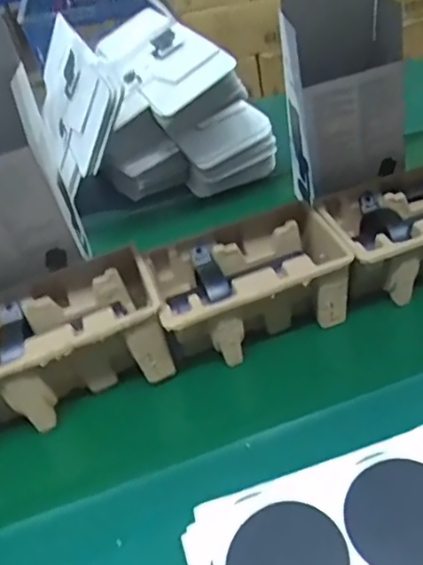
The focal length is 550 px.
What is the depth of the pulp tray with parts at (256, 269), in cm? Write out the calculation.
Edge pixels: (160, 322), (353, 255)
Actual size ≈ 25.2 cm
Apparent size = √((353 − 160)² + (322 − 255)²) = 204 px
Depth = focal length × actual size / apparent size = 550 × 25.2 / 204 = 67.9 cm
